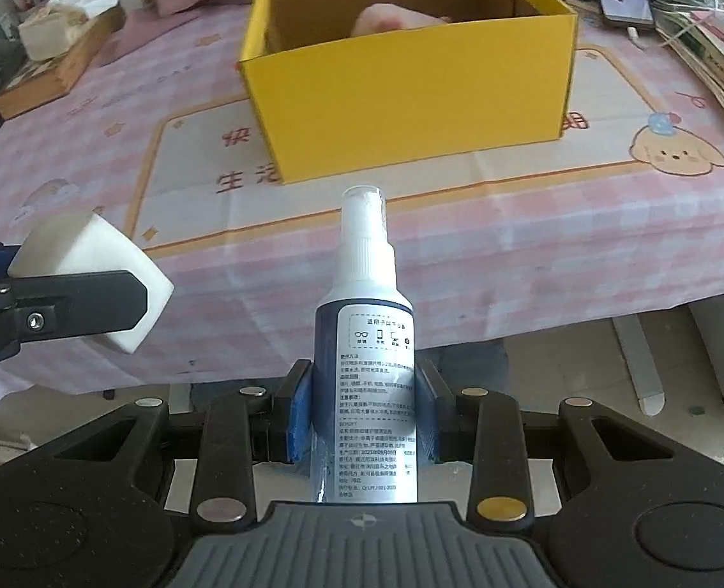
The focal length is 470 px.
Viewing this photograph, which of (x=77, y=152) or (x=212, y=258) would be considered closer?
(x=212, y=258)

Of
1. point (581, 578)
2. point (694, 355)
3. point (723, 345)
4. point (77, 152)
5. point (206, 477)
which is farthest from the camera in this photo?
point (694, 355)

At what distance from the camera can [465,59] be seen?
29.5cm

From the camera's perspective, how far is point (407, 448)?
120mm

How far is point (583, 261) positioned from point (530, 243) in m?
0.060

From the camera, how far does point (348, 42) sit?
0.275 m

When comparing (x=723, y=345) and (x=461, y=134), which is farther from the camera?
(x=723, y=345)

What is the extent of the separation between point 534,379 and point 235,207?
828 mm

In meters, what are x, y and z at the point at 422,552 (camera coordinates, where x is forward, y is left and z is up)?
(0.050, -0.007, -0.030)

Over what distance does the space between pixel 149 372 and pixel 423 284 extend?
1.045 ft

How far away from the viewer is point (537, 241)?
0.338 metres

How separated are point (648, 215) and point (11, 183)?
2.242 ft

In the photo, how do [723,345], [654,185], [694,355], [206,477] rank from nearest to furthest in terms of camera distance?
[206,477] → [654,185] → [723,345] → [694,355]

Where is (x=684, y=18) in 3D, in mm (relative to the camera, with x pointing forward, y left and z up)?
(408, -396, 325)

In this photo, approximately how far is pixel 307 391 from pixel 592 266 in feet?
1.056

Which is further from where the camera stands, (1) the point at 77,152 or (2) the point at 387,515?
(1) the point at 77,152

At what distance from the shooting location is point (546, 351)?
1.028 meters

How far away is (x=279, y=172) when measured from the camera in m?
0.371

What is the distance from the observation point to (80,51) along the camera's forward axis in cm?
58.8

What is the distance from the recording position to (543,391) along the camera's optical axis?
3.205 feet

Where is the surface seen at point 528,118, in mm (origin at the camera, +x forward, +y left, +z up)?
(345, -133, 137)

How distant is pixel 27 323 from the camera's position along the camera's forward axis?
0.299 ft

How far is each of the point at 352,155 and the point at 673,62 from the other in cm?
40.6
